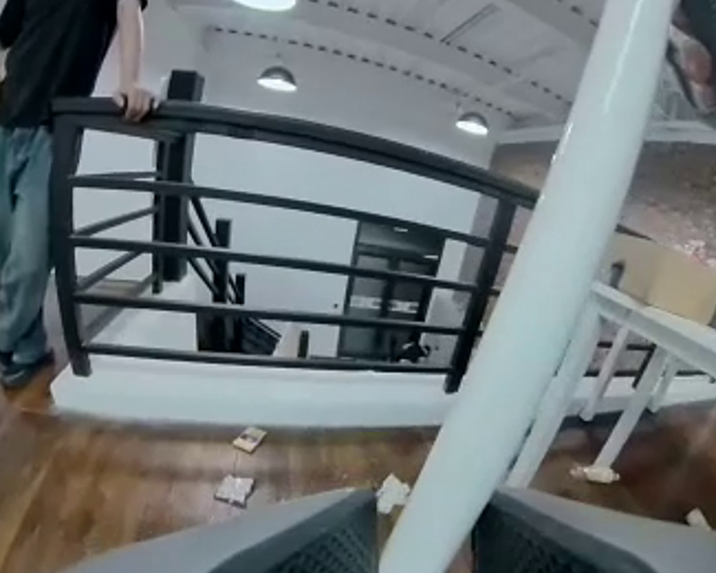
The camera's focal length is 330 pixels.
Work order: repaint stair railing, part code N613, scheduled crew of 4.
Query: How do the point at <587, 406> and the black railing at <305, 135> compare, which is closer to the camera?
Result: The black railing at <305, 135> is closer.
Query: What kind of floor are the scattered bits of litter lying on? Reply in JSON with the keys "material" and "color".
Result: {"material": "wood", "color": "brown"}
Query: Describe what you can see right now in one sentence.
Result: A white pole runs down between my gripper's grey jaws above a floor with bits of litter on it, with a black railing ahead and a person in a black top and jeans resting a hand on it.
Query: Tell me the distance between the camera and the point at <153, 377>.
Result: 1.10 m.
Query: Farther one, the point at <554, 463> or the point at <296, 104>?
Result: The point at <296, 104> is more distant.
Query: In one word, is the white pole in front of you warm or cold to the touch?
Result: Unknown
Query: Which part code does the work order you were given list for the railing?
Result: Part code N613
